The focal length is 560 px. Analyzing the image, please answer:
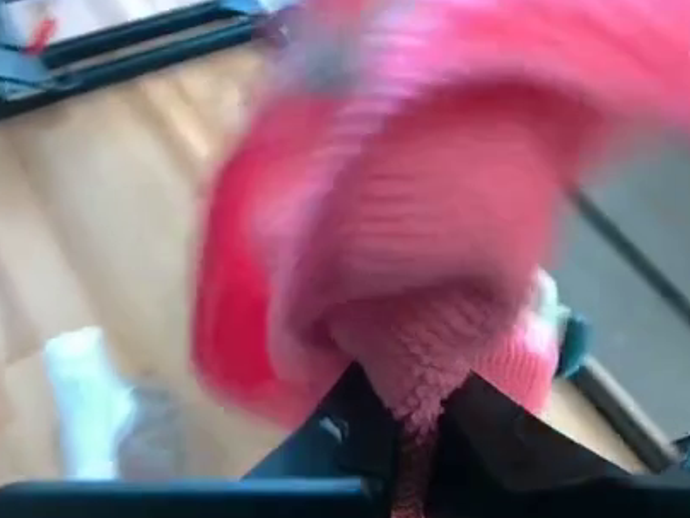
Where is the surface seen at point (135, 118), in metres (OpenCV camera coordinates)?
(-0.249, -0.166, 0.672)

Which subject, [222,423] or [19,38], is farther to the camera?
[19,38]

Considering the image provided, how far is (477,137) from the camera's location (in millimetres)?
81

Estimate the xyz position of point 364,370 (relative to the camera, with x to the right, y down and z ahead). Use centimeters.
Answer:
(0.3, 1.8, 8.9)

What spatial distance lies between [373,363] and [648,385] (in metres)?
1.732

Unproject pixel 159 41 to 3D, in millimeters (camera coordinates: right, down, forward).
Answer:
(-243, -284, 741)

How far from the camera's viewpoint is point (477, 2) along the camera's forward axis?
3.31 inches

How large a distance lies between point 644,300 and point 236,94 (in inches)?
59.33

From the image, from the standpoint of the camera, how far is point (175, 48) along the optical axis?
72.9cm

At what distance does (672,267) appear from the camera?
5.910 feet

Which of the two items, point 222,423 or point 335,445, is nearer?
point 335,445

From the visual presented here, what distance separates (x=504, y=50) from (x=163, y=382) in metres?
0.488

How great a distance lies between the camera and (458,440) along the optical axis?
0.070 metres

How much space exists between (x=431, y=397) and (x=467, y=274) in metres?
0.019

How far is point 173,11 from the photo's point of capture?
0.765 m

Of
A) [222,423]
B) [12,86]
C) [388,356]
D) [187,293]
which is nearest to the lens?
[388,356]

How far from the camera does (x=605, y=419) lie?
1.794 feet

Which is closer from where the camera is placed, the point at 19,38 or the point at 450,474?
the point at 450,474

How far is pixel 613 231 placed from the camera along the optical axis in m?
1.843

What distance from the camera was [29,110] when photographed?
656 millimetres

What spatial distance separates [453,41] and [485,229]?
28 millimetres

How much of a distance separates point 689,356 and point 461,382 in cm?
186.6

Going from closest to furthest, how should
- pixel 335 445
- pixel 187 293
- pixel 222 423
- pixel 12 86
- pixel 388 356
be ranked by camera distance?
pixel 335 445
pixel 388 356
pixel 222 423
pixel 187 293
pixel 12 86
